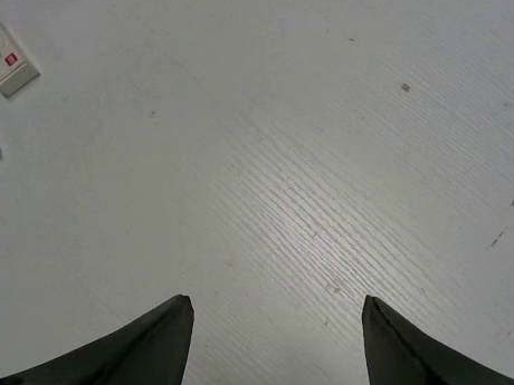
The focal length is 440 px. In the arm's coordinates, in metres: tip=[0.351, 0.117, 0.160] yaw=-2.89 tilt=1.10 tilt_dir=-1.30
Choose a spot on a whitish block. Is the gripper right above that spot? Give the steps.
Whitish block: pixel (0, 54)
Spot straight below the gripper: (293, 330)
Gap right in the image ~ -0.223 m
Gap up in the image ~ 0.204 m
Image right, in the arm's axes = (cos(yaw), sin(yaw)) = (cos(-2.89), sin(-2.89)) = (-0.969, -0.249)
Image up, in the arm's axes = (-sin(yaw), cos(yaw)) = (0.249, -0.969)
Move = gap right * image right + gap up * image up = -0.223 * (-0.969, -0.249) + 0.204 * (0.249, -0.969) = (0.267, -0.142) m
New position = tip + move = (0.351, 0.117) + (0.267, -0.142) = (0.618, -0.025) m
Distance to move = sqrt(0.267**2 + (-0.142)**2) = 0.302 m
Lined up (within 0.02 m)? 0.302 >= 0.02, so no
